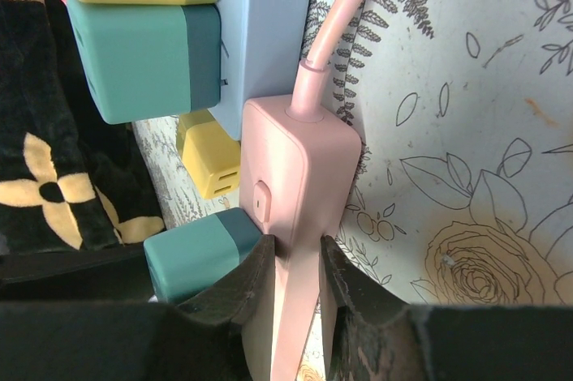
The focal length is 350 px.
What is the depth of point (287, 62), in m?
0.136
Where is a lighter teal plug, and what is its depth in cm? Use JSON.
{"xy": [196, 251], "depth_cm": 14.0}
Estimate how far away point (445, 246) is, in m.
0.111
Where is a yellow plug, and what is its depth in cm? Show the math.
Location: (210, 147)
Endpoints: (201, 123), (224, 193)
Apparent size = sqrt((224 - 201)**2 + (193 - 123)**2) = 74 px
True size ~ 4.6 cm
Depth = focal length * true size / apparent size = 350 * 4.6 / 74 = 21.8 cm
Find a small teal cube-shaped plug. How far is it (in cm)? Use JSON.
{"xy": [148, 44], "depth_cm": 11.7}
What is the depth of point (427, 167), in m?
0.108
